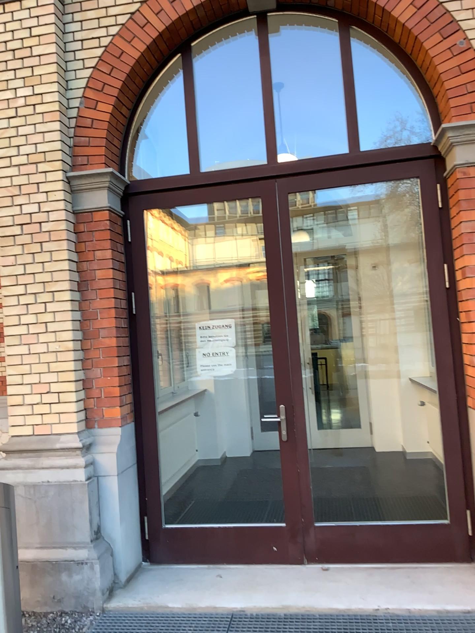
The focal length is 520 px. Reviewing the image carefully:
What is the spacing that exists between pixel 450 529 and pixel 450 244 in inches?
75.0

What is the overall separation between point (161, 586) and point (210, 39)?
13.1ft

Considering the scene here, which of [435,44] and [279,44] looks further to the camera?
[279,44]

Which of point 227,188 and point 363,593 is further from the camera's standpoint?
point 227,188

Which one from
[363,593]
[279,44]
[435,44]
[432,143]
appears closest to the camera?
[363,593]

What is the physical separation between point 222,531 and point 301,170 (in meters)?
2.64

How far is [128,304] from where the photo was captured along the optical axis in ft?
12.7

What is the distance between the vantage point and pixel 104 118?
3.79 metres

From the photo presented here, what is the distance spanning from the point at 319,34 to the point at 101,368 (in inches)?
122

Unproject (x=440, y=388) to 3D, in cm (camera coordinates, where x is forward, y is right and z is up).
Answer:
(351, 137, -53)

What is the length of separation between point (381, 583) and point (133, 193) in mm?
3178

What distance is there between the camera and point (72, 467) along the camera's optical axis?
3.50 m

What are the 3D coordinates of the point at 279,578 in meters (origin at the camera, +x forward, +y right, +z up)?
(3.50, 0.29, -1.80)

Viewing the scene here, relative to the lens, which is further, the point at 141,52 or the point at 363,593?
the point at 141,52

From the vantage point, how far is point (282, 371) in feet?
12.2

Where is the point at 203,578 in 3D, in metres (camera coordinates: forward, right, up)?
(3.57, -0.23, -1.83)

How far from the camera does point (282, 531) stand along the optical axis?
12.1 ft

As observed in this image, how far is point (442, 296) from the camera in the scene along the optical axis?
11.5 ft

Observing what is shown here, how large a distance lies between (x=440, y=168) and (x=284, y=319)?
150cm

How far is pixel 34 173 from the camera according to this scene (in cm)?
371

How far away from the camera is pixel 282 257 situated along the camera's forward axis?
3.75 m

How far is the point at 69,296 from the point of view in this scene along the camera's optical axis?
3607mm

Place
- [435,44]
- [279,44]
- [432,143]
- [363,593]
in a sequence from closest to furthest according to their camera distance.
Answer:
[363,593], [435,44], [432,143], [279,44]
